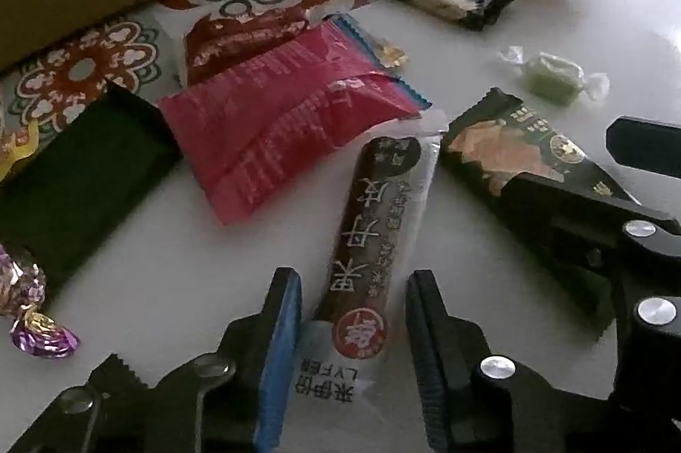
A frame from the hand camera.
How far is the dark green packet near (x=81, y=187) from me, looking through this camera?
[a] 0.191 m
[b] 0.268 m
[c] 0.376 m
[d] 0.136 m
d

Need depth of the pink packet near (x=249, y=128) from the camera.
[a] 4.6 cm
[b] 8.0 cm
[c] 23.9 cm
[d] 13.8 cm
d

